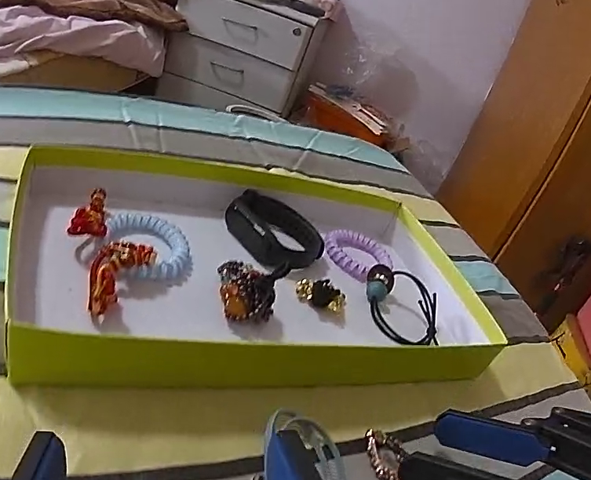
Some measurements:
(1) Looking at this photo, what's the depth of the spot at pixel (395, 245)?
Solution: Relative to the camera, the spot at pixel (395, 245) sits at a depth of 0.383 metres.
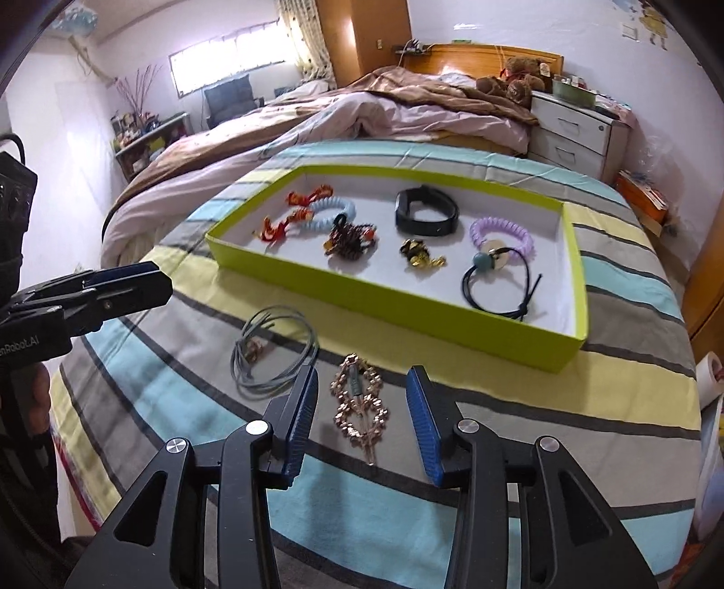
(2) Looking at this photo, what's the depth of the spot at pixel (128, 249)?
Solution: Relative to the camera, the spot at pixel (128, 249) sits at a depth of 0.567 metres.
